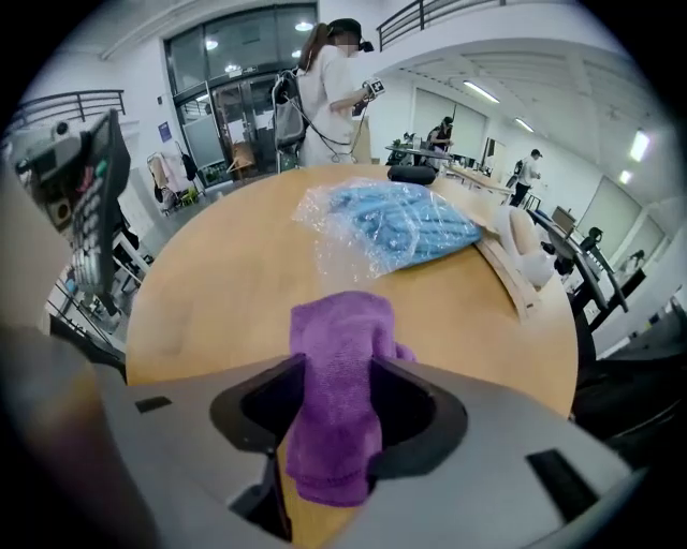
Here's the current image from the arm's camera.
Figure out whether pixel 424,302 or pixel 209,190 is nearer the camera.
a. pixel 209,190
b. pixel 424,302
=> b. pixel 424,302
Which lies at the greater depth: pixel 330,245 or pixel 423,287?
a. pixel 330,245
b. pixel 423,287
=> a. pixel 330,245
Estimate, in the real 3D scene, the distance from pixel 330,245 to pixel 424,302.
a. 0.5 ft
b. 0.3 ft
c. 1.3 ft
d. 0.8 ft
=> a. 0.5 ft
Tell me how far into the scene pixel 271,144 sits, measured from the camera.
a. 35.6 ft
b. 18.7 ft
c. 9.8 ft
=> c. 9.8 ft
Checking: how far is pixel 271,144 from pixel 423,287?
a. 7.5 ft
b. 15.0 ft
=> b. 15.0 ft
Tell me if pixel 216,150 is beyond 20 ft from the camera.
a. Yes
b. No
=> b. No
